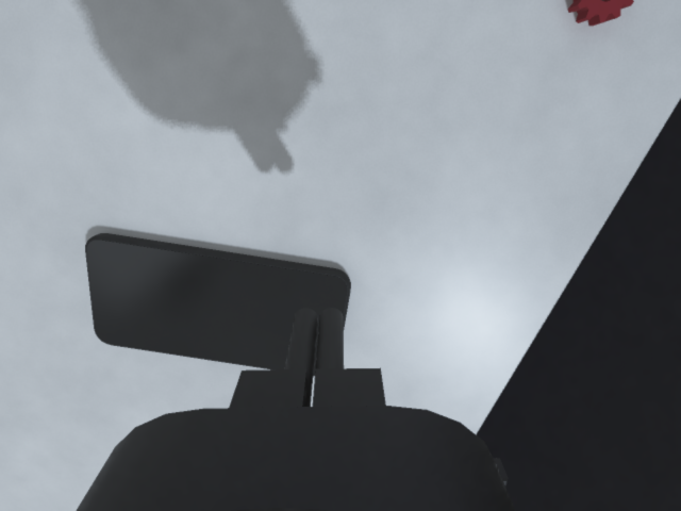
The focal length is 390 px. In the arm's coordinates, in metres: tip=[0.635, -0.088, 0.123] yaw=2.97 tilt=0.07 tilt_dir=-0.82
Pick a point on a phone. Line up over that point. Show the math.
Phone: pixel (203, 299)
Where the gripper would land: (332, 250)
Error right in the image ≈ -0.078 m
Error up in the image ≈ -0.029 m
Image right, in the arm's axes = (cos(yaw), sin(yaw)) = (cos(2.97), sin(2.97)) = (-0.985, 0.171)
Image up, in the arm's axes = (-sin(yaw), cos(yaw)) = (-0.171, -0.985)
Move = error right * image right + error up * image up = -0.078 * (-0.985, 0.171) + (-0.029) * (-0.171, -0.985) = (0.082, 0.015) m
New position = tip + move = (0.635, -0.088) + (0.082, 0.015) = (0.717, -0.073) m
Length of the move = sqrt(0.082^2 + 0.015^2) = 0.083 m
Lined up already (within 0.02 m)? 0.083 >= 0.02, so no
